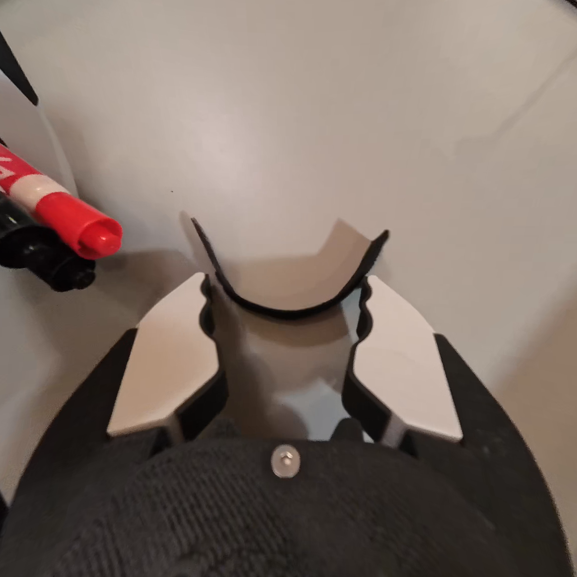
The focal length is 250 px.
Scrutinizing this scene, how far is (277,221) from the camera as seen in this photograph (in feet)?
0.506

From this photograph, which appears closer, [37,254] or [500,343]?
[37,254]

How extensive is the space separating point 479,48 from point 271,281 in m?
0.216

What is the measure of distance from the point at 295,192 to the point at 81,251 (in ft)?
0.374

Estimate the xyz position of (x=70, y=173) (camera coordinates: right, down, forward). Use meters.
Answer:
(-0.126, -0.067, 0.143)

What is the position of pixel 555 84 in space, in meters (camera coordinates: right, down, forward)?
(0.176, -0.135, 0.166)

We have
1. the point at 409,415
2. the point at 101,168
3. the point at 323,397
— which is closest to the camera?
the point at 409,415

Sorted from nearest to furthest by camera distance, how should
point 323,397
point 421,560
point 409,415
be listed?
point 421,560 < point 409,415 < point 323,397

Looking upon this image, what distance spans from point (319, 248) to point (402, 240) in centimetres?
5.0

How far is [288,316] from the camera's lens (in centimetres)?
14.3

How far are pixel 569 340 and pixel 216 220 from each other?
0.211 meters

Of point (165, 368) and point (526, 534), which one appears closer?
point (526, 534)

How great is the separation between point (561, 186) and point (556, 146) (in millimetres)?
27

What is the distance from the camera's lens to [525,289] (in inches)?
5.65

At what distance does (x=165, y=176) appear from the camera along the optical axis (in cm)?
16.1

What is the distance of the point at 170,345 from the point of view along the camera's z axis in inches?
3.21

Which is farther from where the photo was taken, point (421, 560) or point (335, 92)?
point (335, 92)

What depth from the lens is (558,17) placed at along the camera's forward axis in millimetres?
175

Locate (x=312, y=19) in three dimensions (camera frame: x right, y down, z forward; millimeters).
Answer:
(17, -194, 180)

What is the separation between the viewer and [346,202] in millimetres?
155

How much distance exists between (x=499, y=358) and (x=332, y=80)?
20.2cm

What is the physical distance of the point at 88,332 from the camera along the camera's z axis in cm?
14.4

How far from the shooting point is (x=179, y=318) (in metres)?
0.093
